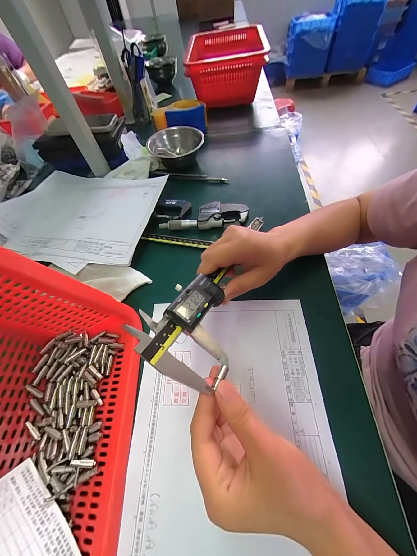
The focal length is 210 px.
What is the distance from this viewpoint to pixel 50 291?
0.688ft

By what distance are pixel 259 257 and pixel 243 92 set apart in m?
0.636

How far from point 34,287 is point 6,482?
0.183 meters

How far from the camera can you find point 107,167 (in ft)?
1.590

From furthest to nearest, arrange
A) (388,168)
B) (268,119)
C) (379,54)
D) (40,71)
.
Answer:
(379,54) → (388,168) → (268,119) → (40,71)

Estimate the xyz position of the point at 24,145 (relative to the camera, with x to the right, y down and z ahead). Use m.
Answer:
(-0.428, -0.308, 0.483)

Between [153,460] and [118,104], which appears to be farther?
[118,104]

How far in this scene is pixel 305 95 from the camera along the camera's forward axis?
1.814m

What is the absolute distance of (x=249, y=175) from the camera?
0.451 meters

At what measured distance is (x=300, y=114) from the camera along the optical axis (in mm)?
1541

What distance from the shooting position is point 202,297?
0.640 ft

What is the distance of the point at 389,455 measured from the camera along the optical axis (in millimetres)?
250

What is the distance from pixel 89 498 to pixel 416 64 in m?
3.088

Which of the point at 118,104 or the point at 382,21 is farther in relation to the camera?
the point at 382,21

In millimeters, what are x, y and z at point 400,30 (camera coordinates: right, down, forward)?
(1462, -1882, 1578)

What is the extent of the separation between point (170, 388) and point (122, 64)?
29.36 inches

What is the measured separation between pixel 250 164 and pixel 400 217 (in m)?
0.341

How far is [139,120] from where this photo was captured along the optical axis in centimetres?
61.8

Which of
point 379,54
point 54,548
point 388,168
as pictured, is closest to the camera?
point 54,548

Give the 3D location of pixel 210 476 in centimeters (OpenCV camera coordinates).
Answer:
(0.1, 13.1, 13.7)

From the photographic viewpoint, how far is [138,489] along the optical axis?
0.208m

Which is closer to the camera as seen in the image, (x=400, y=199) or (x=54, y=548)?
(x=54, y=548)

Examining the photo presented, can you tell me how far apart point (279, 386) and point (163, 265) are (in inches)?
9.44
